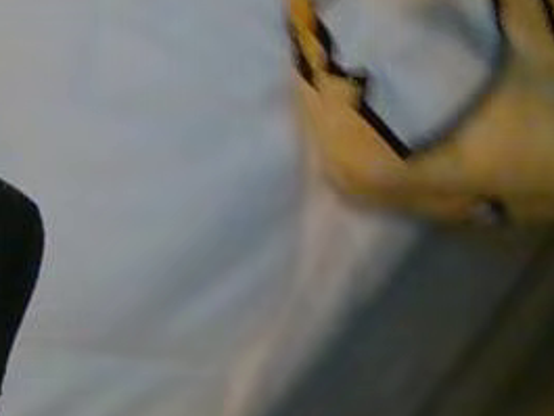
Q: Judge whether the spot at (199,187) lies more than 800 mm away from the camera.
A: No.
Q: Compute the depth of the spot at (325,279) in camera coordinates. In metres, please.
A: 0.353
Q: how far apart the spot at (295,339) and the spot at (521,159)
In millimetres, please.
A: 118
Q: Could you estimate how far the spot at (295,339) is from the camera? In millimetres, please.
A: 351
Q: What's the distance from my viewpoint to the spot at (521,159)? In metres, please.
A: 0.357
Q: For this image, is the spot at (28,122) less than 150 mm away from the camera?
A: No.
